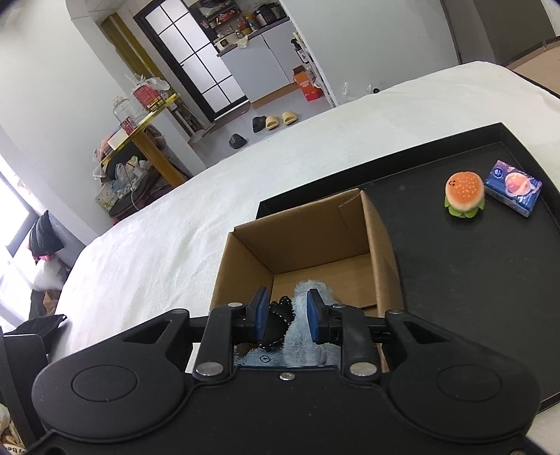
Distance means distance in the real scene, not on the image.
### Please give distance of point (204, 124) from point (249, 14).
145.8 cm

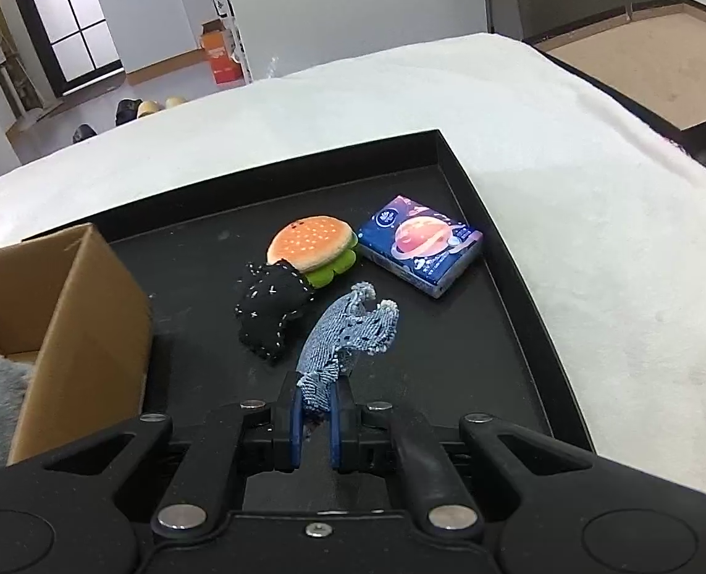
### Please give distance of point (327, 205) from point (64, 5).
310.0 cm

